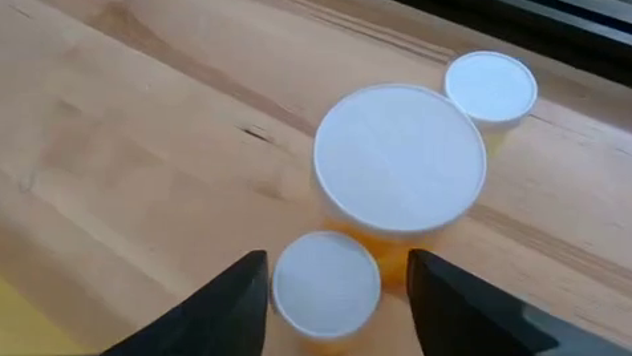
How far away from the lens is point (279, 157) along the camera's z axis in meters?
0.193

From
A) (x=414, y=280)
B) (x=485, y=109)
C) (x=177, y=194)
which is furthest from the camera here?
(x=177, y=194)

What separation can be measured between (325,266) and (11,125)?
0.192 m

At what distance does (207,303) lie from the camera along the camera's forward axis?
0.243 feet

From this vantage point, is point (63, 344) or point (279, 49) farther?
point (279, 49)

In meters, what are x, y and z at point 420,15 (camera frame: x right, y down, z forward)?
(0.054, -0.085, 0.230)

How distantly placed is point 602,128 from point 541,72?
0.123ft

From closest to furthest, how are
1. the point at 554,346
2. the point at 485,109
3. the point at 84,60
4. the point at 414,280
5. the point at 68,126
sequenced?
the point at 554,346, the point at 414,280, the point at 485,109, the point at 68,126, the point at 84,60

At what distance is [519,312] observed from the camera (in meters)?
0.071

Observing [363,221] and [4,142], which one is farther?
[4,142]

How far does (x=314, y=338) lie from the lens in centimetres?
9.9

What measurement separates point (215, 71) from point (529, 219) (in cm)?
15.9

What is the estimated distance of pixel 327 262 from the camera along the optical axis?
106mm

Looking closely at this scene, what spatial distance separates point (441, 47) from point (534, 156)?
0.234 feet

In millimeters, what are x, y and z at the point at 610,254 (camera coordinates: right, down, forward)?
(110, 29, 163)

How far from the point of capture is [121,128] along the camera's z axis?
20.5 centimetres

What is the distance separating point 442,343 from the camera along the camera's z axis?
0.085 metres

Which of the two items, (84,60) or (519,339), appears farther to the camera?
(84,60)

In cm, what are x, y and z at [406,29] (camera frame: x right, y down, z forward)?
(4.6, -7.6, 22.6)

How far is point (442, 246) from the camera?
169mm

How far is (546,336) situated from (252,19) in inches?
8.47

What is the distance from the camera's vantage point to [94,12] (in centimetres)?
24.6

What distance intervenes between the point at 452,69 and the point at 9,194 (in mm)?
193
